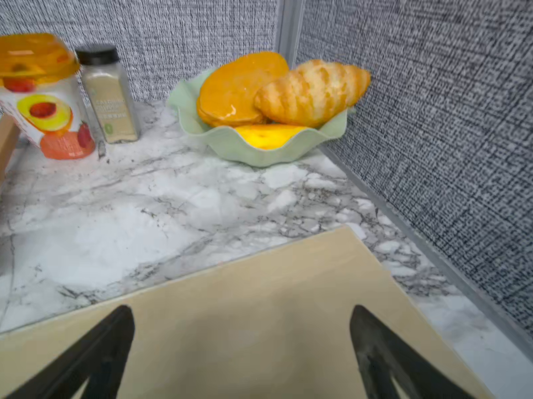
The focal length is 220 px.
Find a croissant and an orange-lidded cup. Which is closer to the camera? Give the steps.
Croissant: pixel (301, 100), depth ≈ 25.6 cm
Orange-lidded cup: pixel (26, 67), depth ≈ 21.3 cm
Depths: 21.3 < 25.6
Answer: orange-lidded cup
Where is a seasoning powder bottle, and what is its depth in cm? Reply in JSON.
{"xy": [104, 78], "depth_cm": 26.3}
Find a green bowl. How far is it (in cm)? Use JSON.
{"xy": [222, 137], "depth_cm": 23.2}
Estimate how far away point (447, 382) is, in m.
0.061
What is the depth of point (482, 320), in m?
0.158
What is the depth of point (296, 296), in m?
0.167
